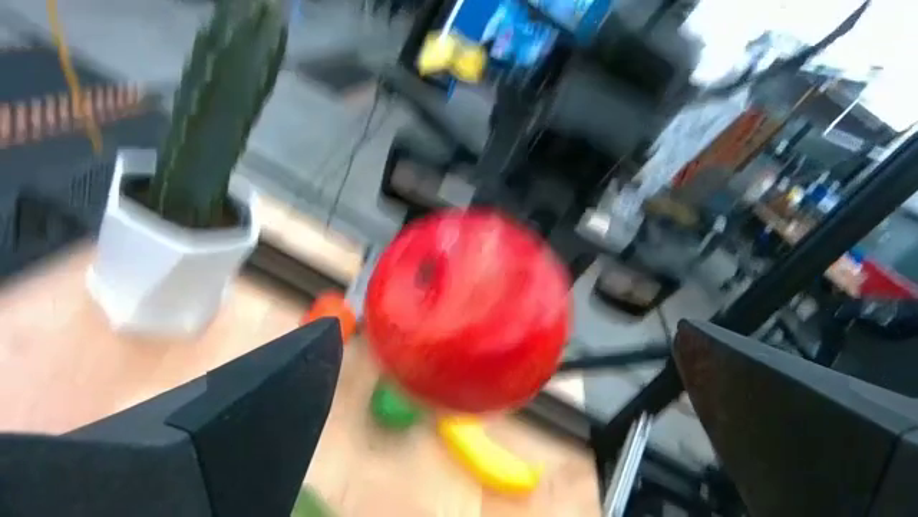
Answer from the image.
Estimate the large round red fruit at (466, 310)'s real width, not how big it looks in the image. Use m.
0.07 m
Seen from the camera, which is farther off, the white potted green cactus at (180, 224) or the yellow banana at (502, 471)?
the yellow banana
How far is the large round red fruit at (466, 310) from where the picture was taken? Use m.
0.15 m
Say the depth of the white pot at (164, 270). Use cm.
42 cm
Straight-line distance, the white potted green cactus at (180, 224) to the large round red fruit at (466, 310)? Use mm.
393 mm
